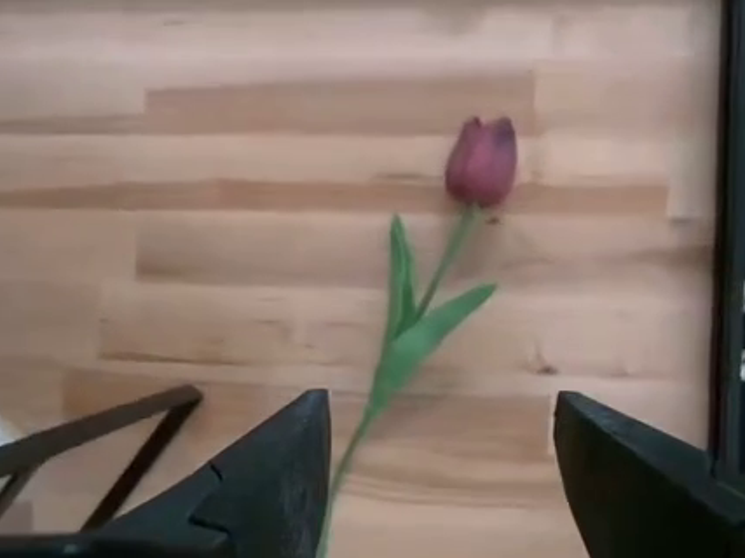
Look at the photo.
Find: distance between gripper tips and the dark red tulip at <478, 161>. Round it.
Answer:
21 cm, roughly.
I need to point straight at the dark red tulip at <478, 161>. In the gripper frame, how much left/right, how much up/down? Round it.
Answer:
It's 3 cm right and 3 cm up.
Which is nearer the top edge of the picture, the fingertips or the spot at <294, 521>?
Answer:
The fingertips are nearer the top of the picture than the spot at <294, 521>.
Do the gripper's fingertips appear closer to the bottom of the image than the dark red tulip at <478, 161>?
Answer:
Yes.
